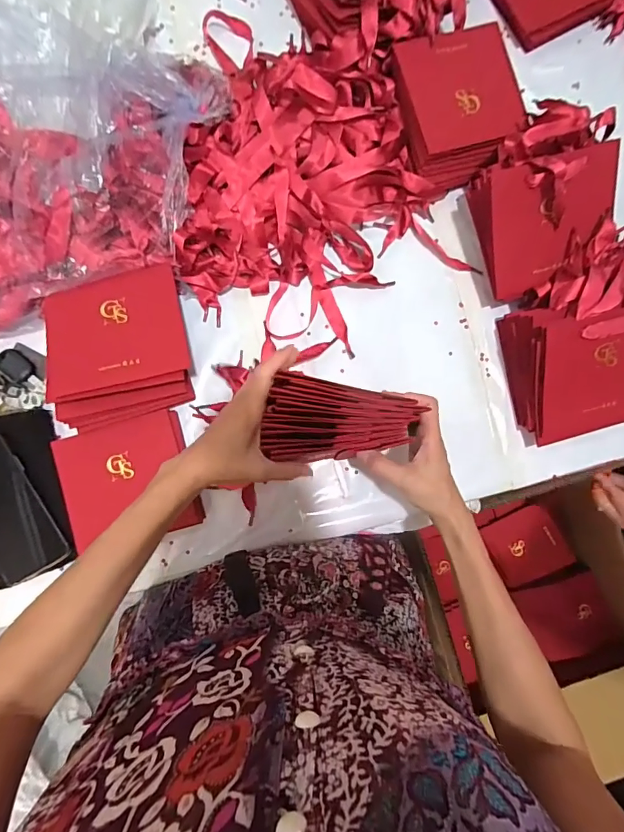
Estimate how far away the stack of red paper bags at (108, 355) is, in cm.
49.8
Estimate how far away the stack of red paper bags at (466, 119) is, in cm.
54.8
